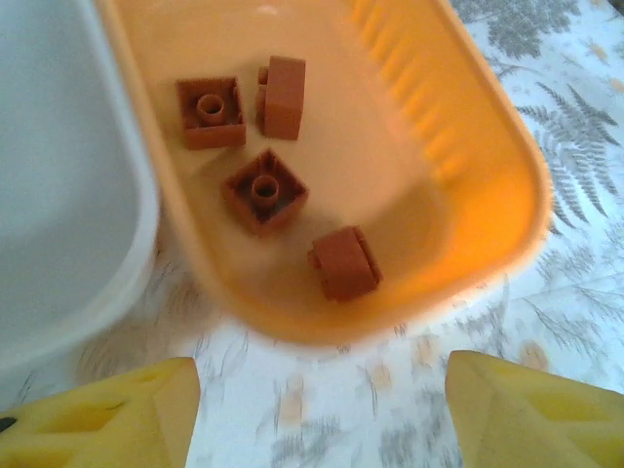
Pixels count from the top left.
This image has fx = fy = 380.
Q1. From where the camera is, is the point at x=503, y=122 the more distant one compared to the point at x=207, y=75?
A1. No.

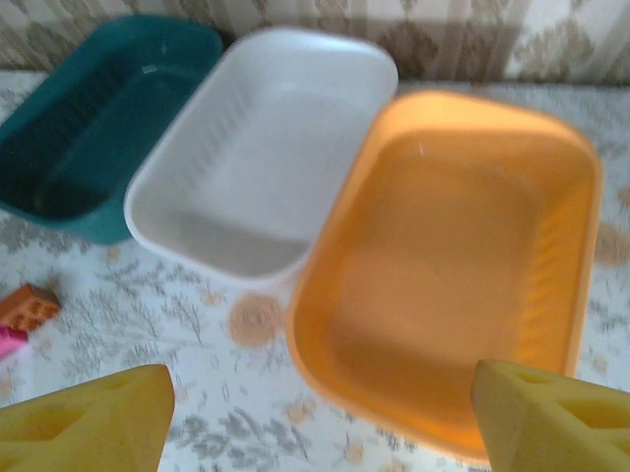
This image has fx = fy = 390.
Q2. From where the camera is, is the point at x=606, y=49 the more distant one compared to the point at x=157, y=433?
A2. Yes.

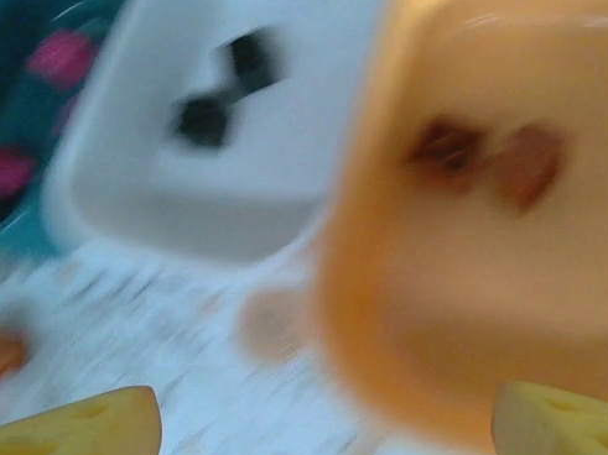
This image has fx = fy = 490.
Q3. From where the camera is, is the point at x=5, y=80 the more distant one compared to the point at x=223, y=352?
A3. Yes.

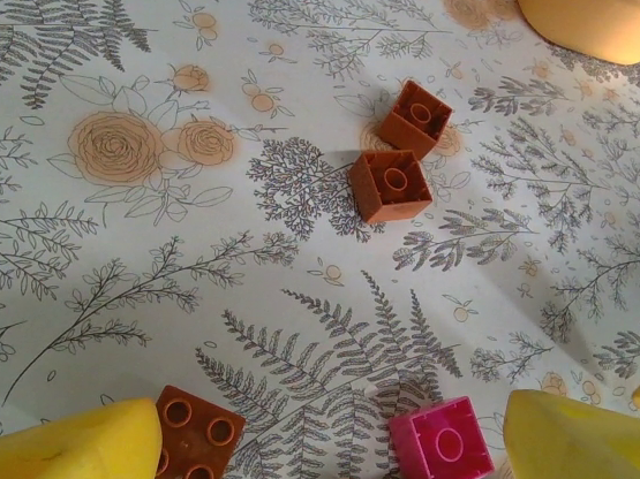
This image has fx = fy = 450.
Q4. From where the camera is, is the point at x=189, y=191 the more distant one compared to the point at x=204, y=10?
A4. No.

